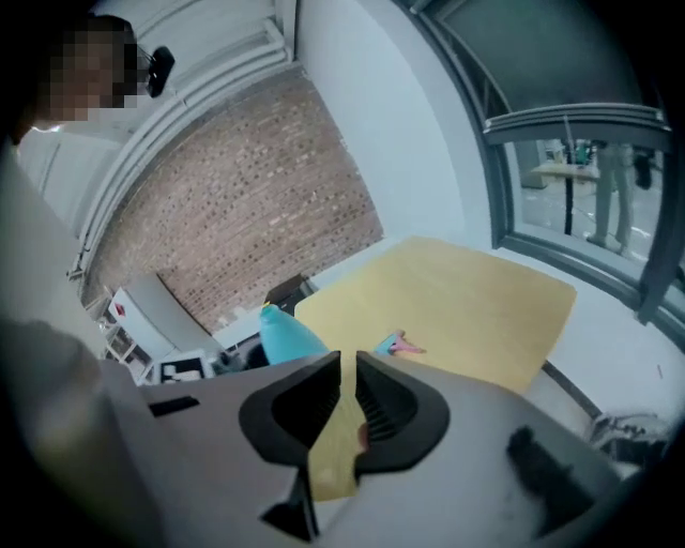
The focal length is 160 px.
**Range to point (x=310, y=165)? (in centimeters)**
It's 142.2 centimeters away.

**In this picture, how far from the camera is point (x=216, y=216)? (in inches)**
It's roughly 54.5 inches from the lens.

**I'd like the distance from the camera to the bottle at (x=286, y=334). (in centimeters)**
Around 18.2 centimeters.

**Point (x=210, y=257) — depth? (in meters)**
It's 1.521 meters away.

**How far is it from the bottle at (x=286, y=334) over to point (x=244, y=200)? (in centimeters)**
~176.1 centimeters

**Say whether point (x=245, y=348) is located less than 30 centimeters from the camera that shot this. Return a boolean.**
true

